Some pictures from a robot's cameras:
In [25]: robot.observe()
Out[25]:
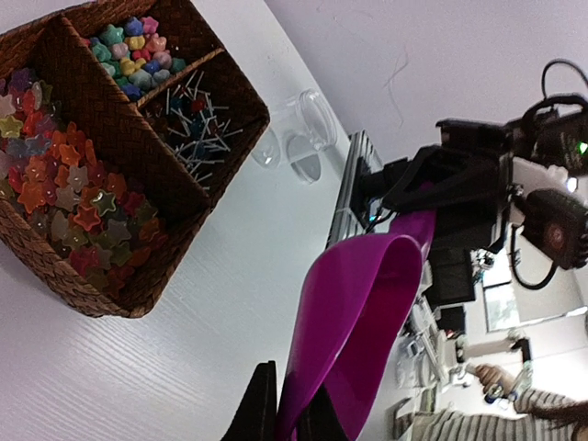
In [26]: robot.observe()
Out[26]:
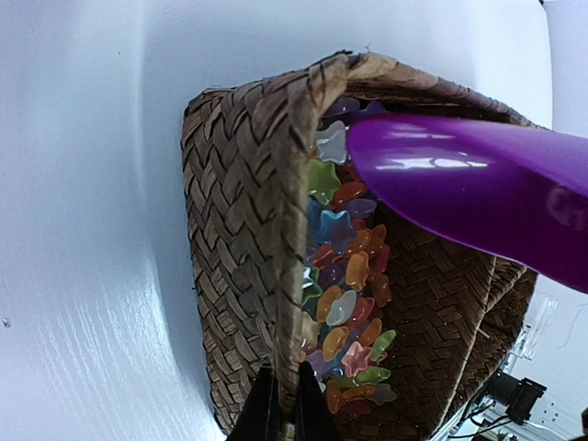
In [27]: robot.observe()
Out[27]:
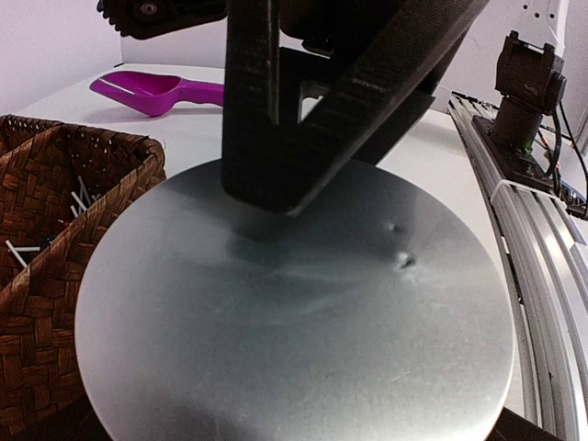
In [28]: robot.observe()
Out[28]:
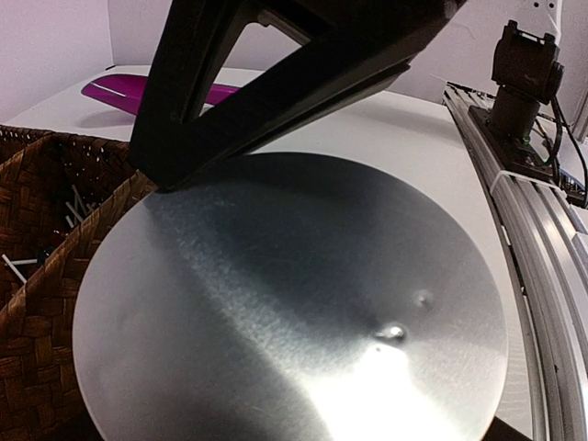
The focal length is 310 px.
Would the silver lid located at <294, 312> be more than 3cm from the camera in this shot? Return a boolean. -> true
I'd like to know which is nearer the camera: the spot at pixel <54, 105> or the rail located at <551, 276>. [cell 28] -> the rail located at <551, 276>
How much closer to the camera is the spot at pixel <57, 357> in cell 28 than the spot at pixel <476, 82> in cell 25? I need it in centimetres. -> 53.5cm
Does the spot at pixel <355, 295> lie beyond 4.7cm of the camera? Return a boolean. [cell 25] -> true
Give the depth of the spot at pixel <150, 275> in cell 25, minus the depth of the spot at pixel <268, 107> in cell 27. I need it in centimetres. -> 14.4cm
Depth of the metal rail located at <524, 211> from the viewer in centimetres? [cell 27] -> 24.2cm
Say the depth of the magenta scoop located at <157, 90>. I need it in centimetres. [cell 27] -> 34.9cm
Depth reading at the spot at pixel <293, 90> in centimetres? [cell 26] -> 6.2cm
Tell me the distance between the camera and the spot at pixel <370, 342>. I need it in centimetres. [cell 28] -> 4.5cm
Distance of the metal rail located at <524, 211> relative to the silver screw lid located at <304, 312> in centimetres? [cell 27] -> 29.5cm
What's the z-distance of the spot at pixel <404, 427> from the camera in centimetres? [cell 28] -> 3.5cm
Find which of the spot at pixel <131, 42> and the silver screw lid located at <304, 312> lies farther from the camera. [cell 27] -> the spot at pixel <131, 42>
